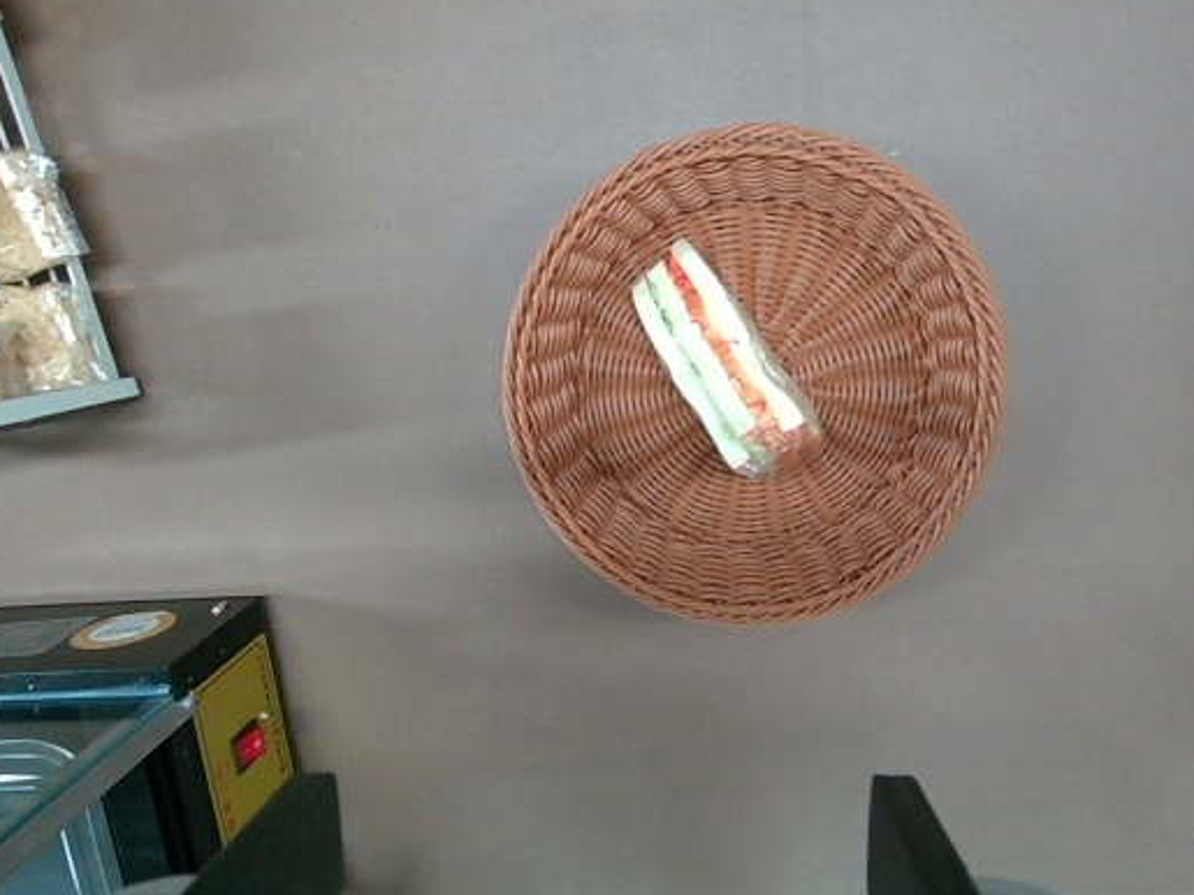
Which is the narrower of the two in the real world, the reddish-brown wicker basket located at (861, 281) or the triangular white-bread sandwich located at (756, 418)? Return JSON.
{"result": "triangular white-bread sandwich"}
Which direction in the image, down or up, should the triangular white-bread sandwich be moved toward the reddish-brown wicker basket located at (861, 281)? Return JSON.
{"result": "up"}
